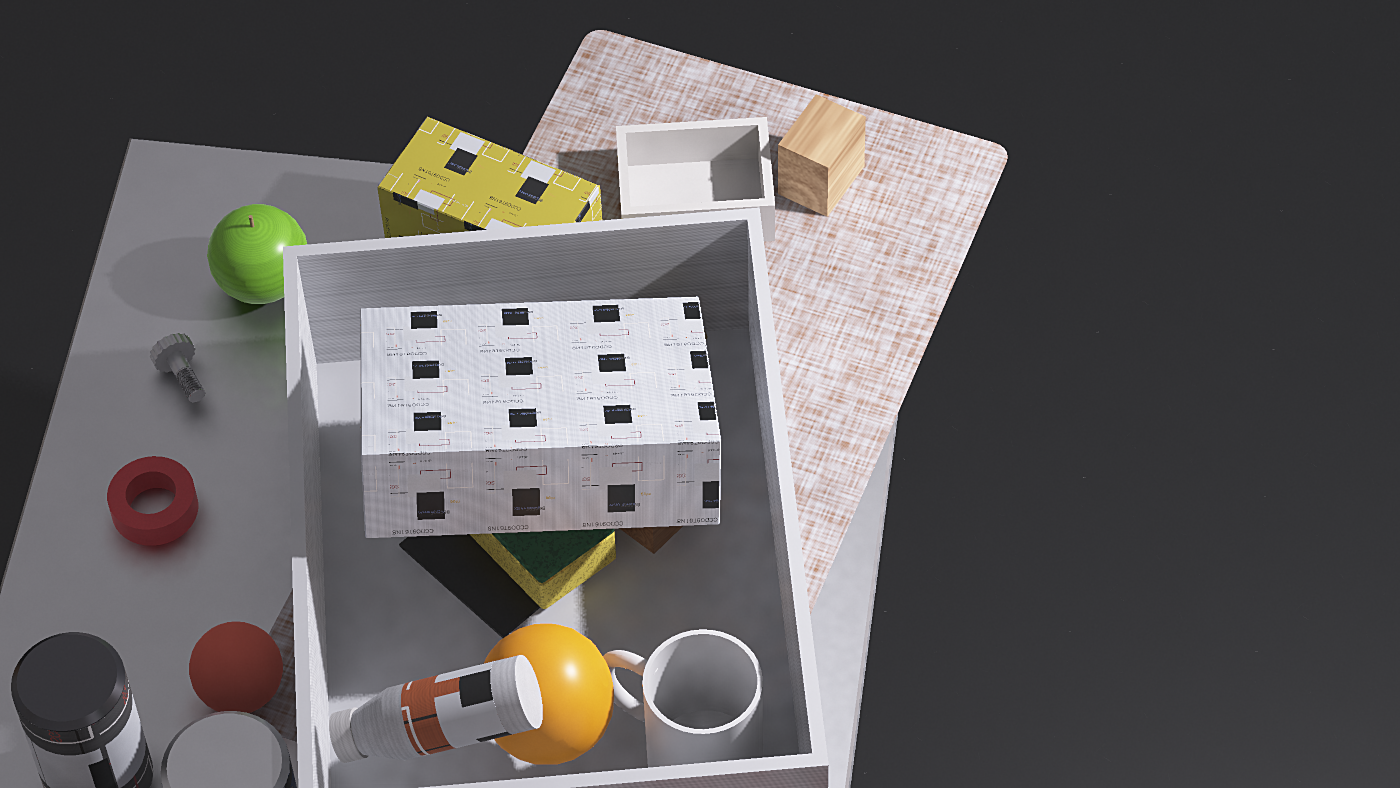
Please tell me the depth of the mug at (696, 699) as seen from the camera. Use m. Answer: approximately 2.18 metres
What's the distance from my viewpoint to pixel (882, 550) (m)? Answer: approximately 3.10 metres
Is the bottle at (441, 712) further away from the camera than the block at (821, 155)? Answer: no
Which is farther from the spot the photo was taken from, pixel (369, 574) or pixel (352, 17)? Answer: pixel (352, 17)
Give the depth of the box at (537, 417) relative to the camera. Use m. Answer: approximately 2.12 metres
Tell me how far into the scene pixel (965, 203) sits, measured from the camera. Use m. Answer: approximately 2.42 metres
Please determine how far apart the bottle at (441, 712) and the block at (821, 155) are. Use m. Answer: approximately 0.52 metres
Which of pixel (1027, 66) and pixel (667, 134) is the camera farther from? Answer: pixel (1027, 66)
